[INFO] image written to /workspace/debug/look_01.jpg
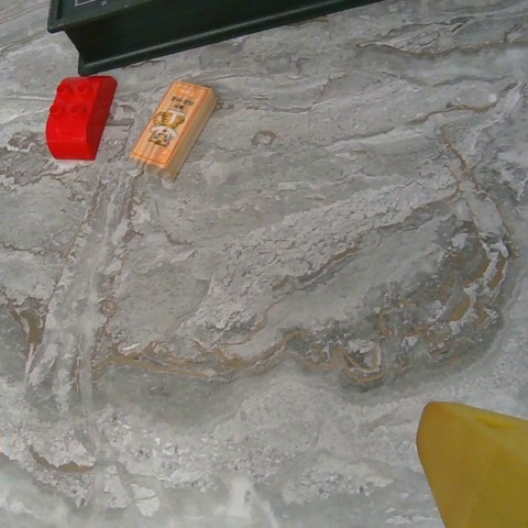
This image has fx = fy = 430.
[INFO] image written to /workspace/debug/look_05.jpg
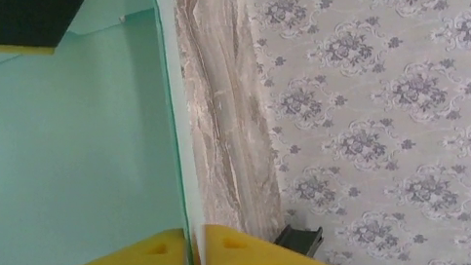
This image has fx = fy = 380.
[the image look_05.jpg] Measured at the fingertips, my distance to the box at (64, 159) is 0.082 m.
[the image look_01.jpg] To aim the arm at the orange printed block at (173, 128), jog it 0.018 m left and 0.036 m up.
